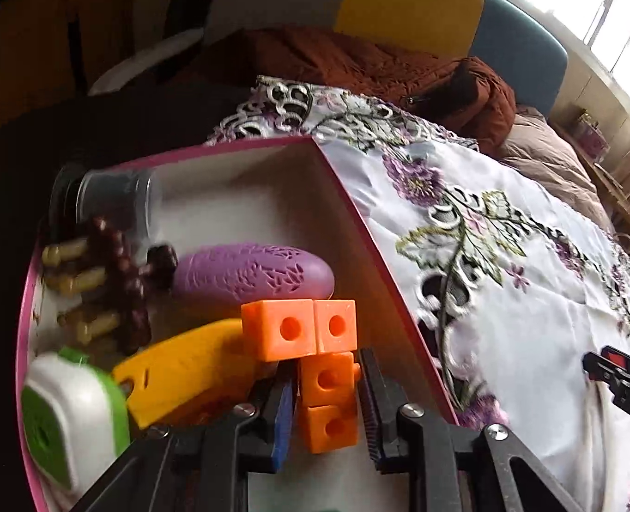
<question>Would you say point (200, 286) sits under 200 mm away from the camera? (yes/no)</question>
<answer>yes</answer>
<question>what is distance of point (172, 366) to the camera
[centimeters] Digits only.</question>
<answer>8.8</answer>
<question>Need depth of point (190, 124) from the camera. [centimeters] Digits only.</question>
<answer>23.3</answer>
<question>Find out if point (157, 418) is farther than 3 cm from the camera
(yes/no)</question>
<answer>yes</answer>
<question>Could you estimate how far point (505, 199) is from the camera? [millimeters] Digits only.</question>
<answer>252</answer>
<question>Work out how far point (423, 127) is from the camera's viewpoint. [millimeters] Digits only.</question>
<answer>295</answer>
